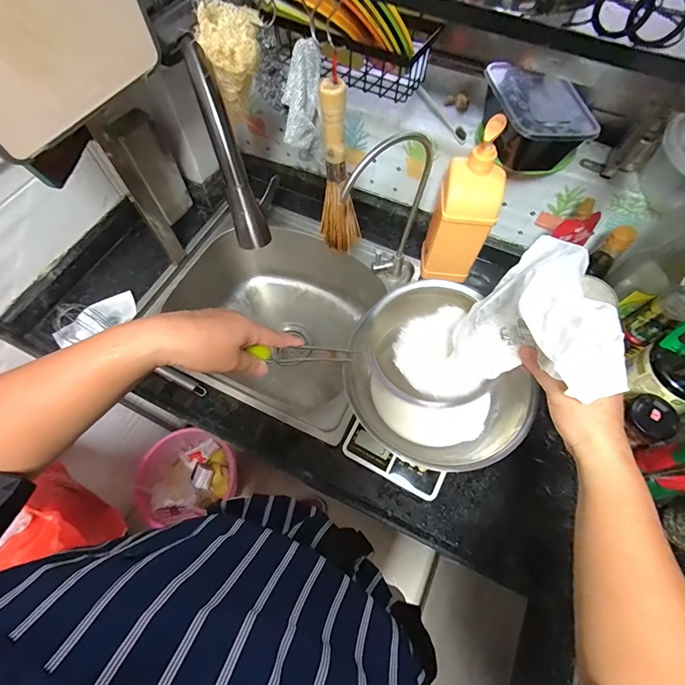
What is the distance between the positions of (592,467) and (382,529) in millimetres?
1055

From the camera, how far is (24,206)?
0.579 metres

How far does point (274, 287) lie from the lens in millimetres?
928

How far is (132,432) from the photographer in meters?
1.073

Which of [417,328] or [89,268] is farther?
[89,268]

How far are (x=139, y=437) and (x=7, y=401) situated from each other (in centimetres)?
92.5

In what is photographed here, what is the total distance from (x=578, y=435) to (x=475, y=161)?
0.407m

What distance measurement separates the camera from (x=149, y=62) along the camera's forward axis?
457mm

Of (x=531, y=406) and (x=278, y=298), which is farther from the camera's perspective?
(x=278, y=298)

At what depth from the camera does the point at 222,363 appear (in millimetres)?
335

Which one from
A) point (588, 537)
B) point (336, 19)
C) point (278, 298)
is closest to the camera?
point (588, 537)

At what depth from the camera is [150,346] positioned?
29.4cm

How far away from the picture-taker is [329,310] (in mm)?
914

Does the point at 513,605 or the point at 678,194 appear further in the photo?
the point at 513,605

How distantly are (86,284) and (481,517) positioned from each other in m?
0.805

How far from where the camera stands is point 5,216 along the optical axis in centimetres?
56.4

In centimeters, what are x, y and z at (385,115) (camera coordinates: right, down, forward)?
(7.2, -38.3, 61.4)

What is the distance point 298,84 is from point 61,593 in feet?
1.558

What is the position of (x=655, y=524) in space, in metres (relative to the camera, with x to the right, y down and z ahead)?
(0.232, 0.135, 0.271)

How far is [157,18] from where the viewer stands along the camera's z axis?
48.4 centimetres

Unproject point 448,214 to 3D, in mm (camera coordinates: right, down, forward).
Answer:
(165, -200, 569)

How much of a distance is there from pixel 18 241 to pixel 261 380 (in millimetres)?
478

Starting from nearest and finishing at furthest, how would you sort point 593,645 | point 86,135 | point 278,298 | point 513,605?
point 593,645
point 86,135
point 513,605
point 278,298
